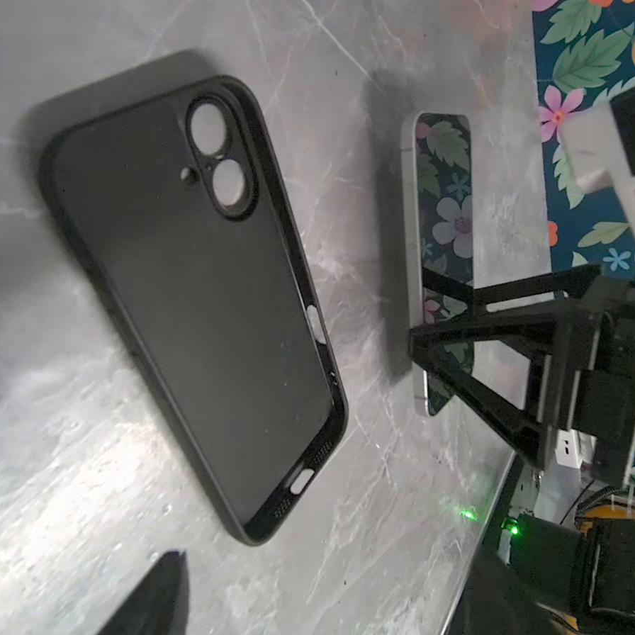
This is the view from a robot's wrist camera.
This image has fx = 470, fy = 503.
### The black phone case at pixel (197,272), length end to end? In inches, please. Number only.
5.9

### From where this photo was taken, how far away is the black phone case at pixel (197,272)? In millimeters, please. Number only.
162

